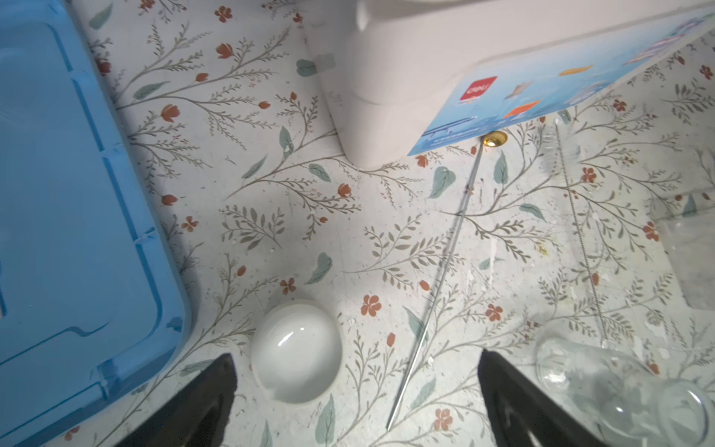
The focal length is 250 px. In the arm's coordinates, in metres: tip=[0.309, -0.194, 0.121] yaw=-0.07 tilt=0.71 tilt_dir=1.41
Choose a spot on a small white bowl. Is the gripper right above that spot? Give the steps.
Small white bowl: pixel (298, 352)
Going straight down, the gripper lands at: (344, 327)
Gap right in the picture ≈ -0.035 m
Gap up in the picture ≈ -0.015 m
Picture right, in the arm's axes = (cos(yaw), sin(yaw)) = (cos(-0.07), sin(-0.07)) = (0.998, -0.070)
Picture up, in the arm's axes = (-sin(yaw), cos(yaw)) = (0.070, 0.998)
Move = gap right * picture right + gap up * picture up = -0.035 * (0.998, -0.070) + (-0.015) * (0.070, 0.998) = (-0.036, -0.013) m
Goal = tip + move = (0.309, -0.194) + (-0.036, -0.013) = (0.273, -0.207) m
Distance to move = sqrt((-0.036)^2 + (-0.013)^2) = 0.038 m
Lined up (within 0.02 m)? 0.038 >= 0.02, so no
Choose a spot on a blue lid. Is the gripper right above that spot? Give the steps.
Blue lid: pixel (77, 232)
Going straight down, the gripper lands at: (344, 327)
Gap right in the picture ≈ -0.201 m
Gap up in the picture ≈ 0.068 m
Picture right, in the arm's axes = (cos(yaw), sin(yaw)) = (cos(-0.07), sin(-0.07)) = (0.998, -0.070)
Picture up, in the arm's axes = (-sin(yaw), cos(yaw)) = (0.070, 0.998)
Move = gap right * picture right + gap up * picture up = -0.201 * (0.998, -0.070) + 0.068 * (0.070, 0.998) = (-0.196, 0.082) m
Goal = tip + move = (0.309, -0.194) + (-0.196, 0.082) = (0.113, -0.112) m
Distance to move = sqrt((-0.196)^2 + 0.082^2) = 0.212 m
Lined up (within 0.02 m)? 0.212 >= 0.02, so no
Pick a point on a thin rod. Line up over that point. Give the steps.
Thin rod: pixel (440, 280)
Going straight down, the gripper lands at: (344, 327)
Gap right in the picture ≈ 0.081 m
Gap up in the picture ≈ 0.034 m
Picture right, in the arm's axes = (cos(yaw), sin(yaw)) = (cos(-0.07), sin(-0.07)) = (0.998, -0.070)
Picture up, in the arm's axes = (-sin(yaw), cos(yaw)) = (0.070, 0.998)
Move = gap right * picture right + gap up * picture up = 0.081 * (0.998, -0.070) + 0.034 * (0.070, 0.998) = (0.083, 0.028) m
Goal = tip + move = (0.309, -0.194) + (0.083, 0.028) = (0.392, -0.166) m
Distance to move = sqrt(0.083^2 + 0.028^2) = 0.088 m
Already lined up (within 0.02 m)? 0.088 >= 0.02, so no
